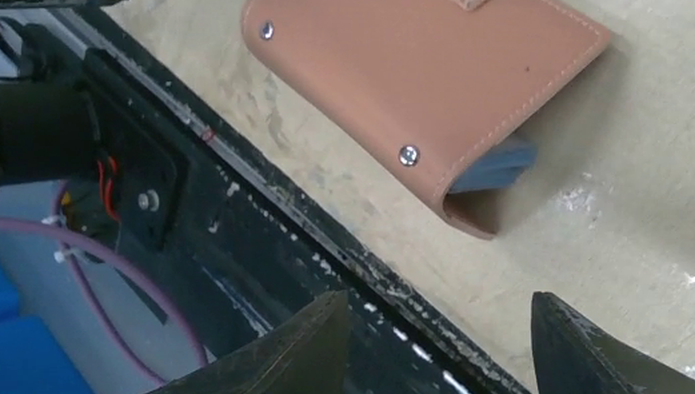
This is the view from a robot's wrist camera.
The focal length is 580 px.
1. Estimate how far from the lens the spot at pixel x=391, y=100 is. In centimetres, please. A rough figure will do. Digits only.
18
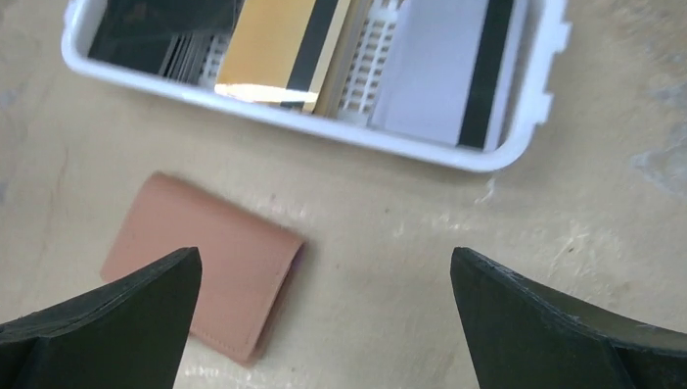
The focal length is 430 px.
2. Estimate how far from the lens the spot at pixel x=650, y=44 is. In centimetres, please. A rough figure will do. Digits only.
23
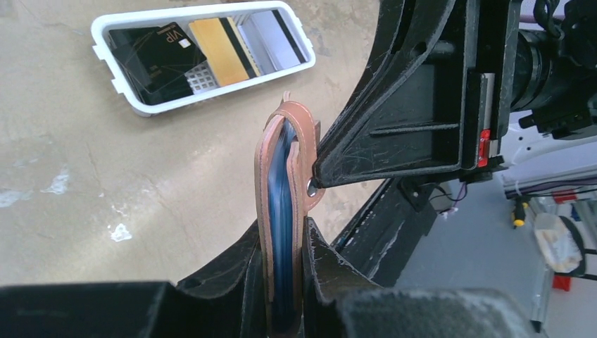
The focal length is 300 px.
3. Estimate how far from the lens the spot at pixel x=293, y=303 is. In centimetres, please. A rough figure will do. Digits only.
10
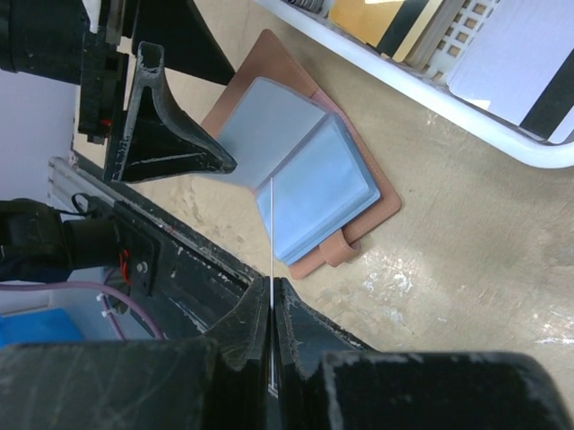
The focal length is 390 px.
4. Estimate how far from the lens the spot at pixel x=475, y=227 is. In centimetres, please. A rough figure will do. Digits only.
22
